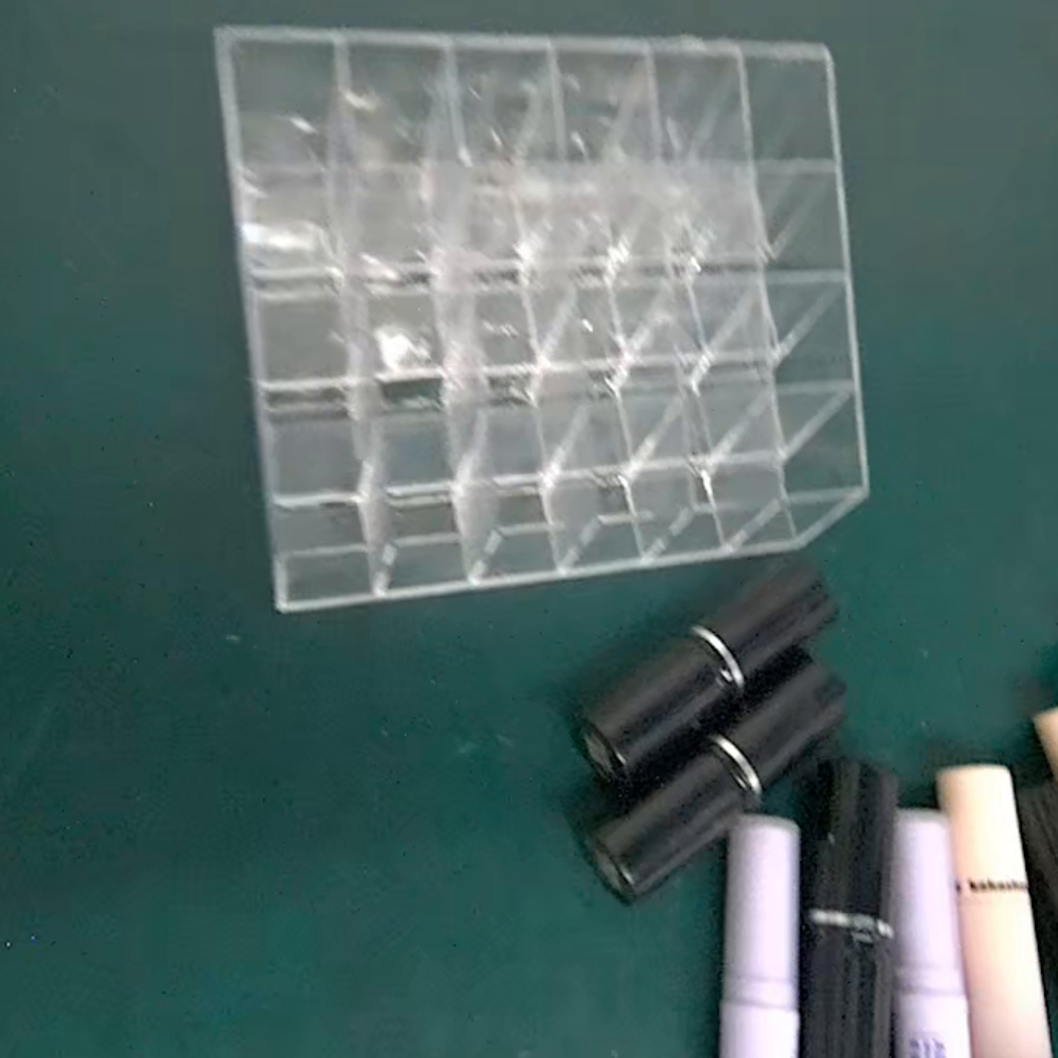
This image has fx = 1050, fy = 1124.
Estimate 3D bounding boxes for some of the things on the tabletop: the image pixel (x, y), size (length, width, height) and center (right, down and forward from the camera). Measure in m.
- black object: [649, 719]; [0.075, 0.022, 0.017]; [0.045, 0.035, 0.262] m

